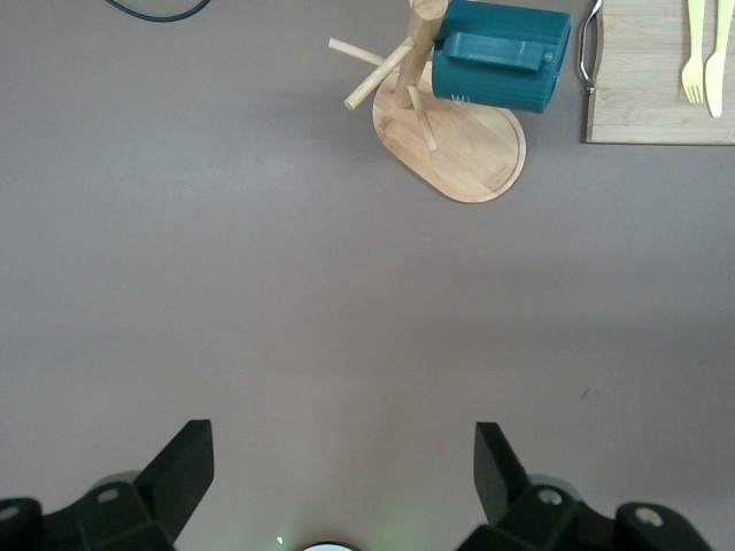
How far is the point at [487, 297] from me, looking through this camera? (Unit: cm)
around 63.1 cm

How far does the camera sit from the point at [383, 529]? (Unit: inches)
around 27.0 in

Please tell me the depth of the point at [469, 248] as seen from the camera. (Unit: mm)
around 621 mm

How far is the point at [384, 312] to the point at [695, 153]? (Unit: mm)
around 477 mm

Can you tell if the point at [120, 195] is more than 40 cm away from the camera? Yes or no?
yes

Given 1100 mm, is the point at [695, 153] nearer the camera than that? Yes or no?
yes

